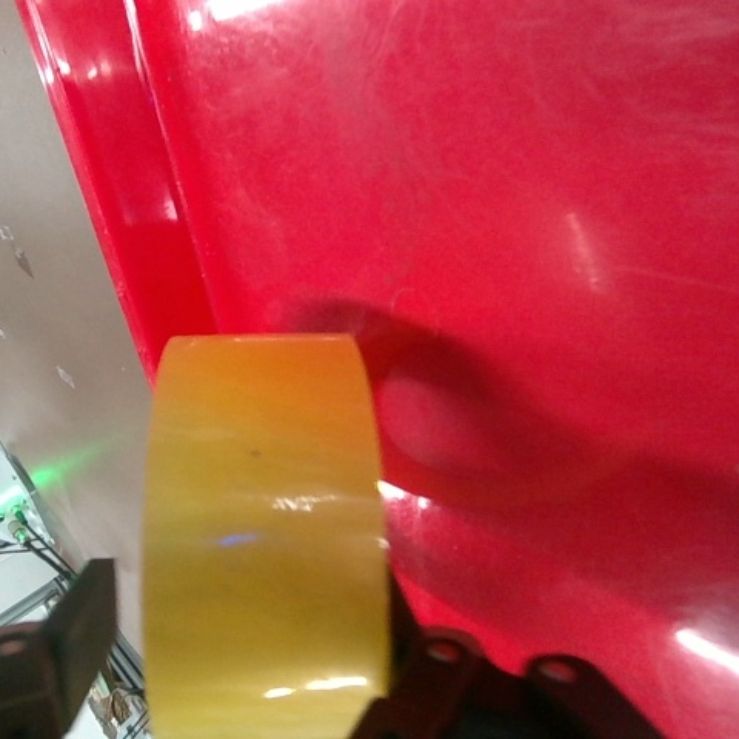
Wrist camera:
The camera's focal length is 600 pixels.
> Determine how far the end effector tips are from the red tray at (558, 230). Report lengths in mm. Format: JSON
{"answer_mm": 119}
